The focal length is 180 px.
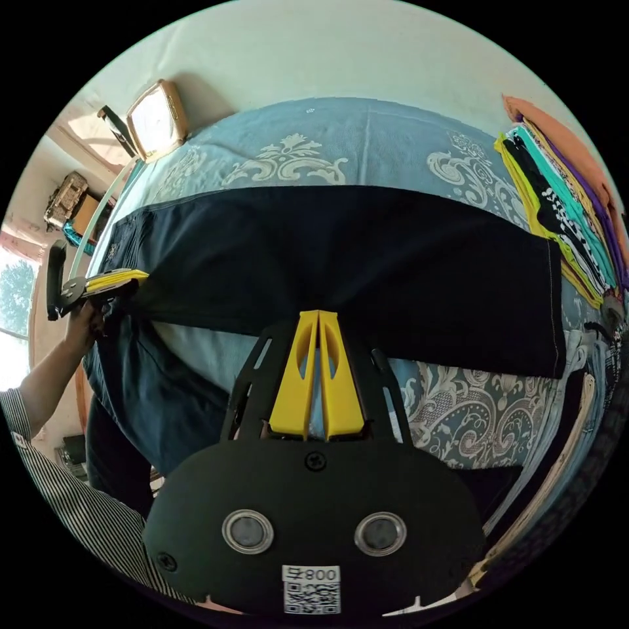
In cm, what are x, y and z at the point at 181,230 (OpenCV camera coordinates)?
(-24.7, -16.5, 26.1)

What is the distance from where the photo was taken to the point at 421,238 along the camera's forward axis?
0.186 metres

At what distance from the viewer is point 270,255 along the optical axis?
0.215 metres

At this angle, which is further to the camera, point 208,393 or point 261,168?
point 261,168

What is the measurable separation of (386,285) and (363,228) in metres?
0.077

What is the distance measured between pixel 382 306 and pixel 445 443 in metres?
0.175

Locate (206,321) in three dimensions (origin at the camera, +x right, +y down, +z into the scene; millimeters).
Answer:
(-145, 2, 219)

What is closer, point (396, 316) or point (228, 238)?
point (396, 316)

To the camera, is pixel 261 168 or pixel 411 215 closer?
pixel 411 215

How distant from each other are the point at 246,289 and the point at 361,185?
218 mm

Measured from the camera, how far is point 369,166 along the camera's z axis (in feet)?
0.729

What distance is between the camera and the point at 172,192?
0.318 meters

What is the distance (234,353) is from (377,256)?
0.203 metres

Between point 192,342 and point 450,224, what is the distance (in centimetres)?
38.7

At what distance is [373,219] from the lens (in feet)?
0.662

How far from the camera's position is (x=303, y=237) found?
0.696 ft

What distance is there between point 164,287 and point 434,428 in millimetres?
425

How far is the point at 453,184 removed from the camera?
193 mm

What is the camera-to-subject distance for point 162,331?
0.786ft

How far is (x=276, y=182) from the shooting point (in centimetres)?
24.8

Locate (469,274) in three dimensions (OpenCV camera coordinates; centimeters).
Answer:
(18.3, -5.4, 17.0)
